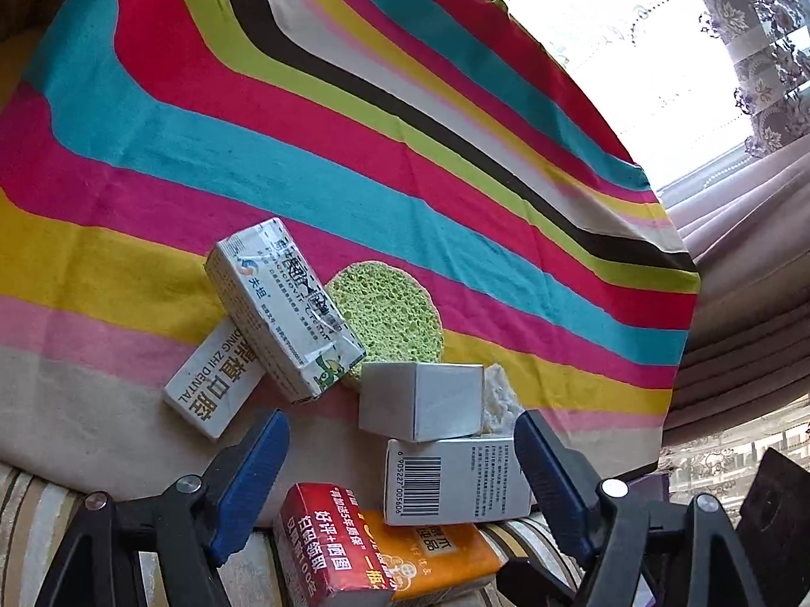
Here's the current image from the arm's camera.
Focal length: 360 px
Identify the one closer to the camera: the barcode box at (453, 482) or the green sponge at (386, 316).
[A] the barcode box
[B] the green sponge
A
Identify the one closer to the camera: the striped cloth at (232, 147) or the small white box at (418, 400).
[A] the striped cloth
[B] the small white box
B
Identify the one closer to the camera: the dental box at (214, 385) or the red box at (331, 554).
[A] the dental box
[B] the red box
B
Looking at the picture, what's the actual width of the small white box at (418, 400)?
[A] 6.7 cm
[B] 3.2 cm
B
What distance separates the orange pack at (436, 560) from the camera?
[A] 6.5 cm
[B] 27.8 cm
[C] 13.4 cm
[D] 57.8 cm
C
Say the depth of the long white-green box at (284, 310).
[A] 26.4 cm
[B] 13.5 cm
B
